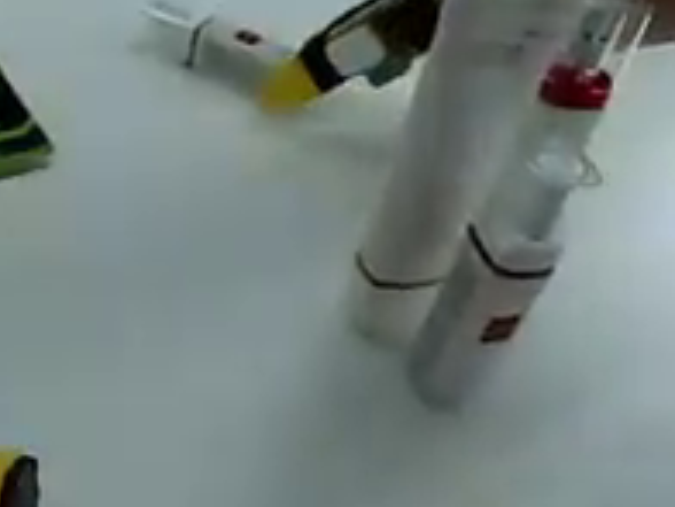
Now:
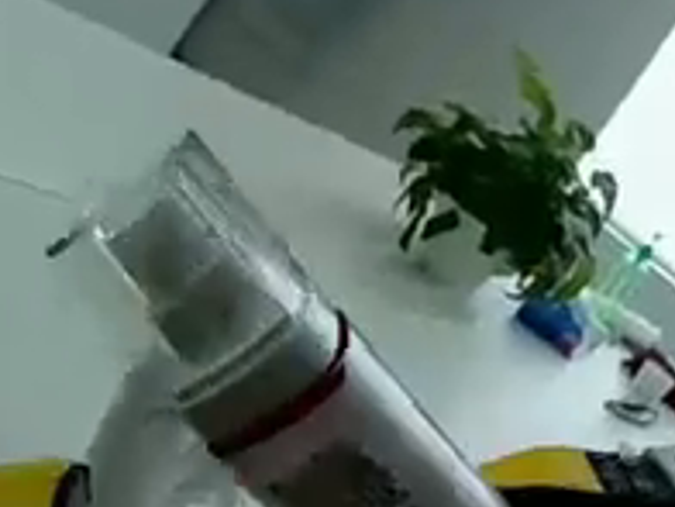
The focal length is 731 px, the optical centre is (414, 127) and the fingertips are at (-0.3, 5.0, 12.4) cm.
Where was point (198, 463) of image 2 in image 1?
[532, 113]
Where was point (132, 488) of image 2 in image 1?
[461, 161]
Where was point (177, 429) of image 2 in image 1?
[503, 72]
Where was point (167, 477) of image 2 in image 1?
[497, 140]
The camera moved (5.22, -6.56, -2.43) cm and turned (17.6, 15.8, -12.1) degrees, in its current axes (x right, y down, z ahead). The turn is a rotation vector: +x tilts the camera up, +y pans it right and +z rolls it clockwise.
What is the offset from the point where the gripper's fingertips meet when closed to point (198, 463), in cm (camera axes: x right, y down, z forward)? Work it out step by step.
In image 1: (532, 113)
Lens distortion: too large to triangulate
Depth by eye ≈ 28.0 cm
Right of the camera ≈ -9.3 cm
Down from the camera ≈ 14.4 cm
Offset = (right, down, depth) - fingertips = (-9.3, 14.4, 28.0) - (-0.3, 5.0, 12.4) = (-9.0, 9.4, 15.6) cm
Between the fingers? no
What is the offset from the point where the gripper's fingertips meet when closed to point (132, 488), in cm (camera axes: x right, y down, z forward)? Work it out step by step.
In image 1: (461, 161)
Lens distortion: too large to triangulate
Depth by eye ≈ 26.3 cm
Right of the camera ≈ -11.8 cm
Down from the camera ≈ 15.1 cm
Offset = (right, down, depth) - fingertips = (-11.8, 15.1, 26.3) - (-0.3, 5.0, 12.4) = (-11.5, 10.1, 13.9) cm
Between the fingers? no
